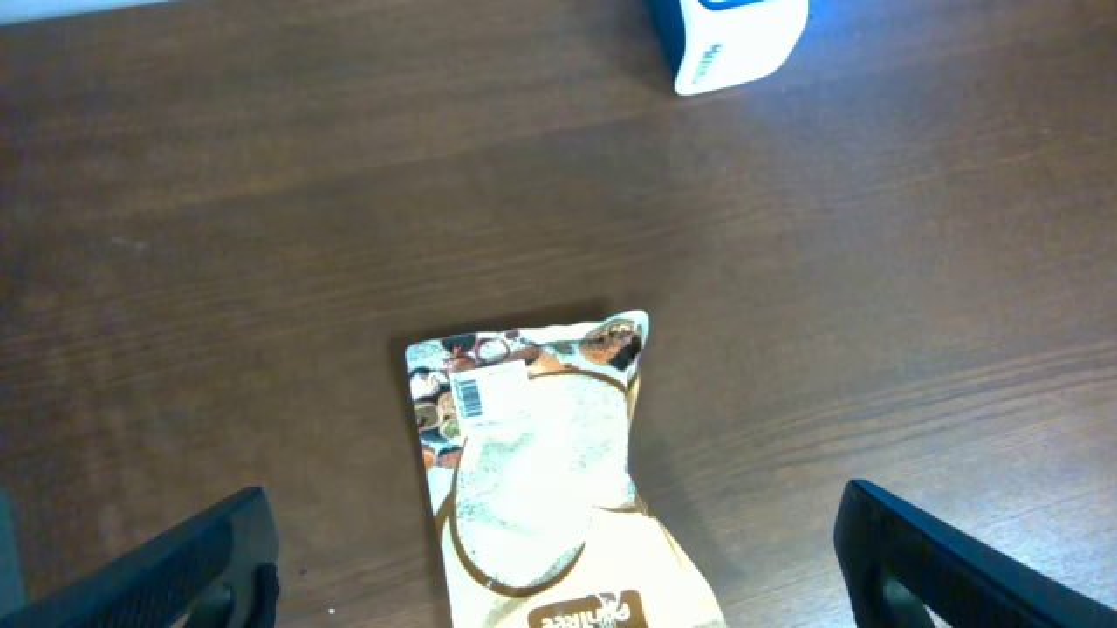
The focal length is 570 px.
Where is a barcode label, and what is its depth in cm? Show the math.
Location: (491, 386)
Edge pixels: (456, 405), (526, 391)
Size in the image = sqrt((526 - 456)^2 + (405 - 391)^2) = 71 px
Actual size: about 4.5 cm
Depth = focal length * actual size / size in the image = 570 * 4.5 / 71 = 36.1 cm
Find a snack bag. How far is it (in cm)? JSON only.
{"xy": [564, 559], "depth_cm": 34.1}
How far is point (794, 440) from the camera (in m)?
0.386
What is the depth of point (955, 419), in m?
0.401
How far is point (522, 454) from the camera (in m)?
0.351
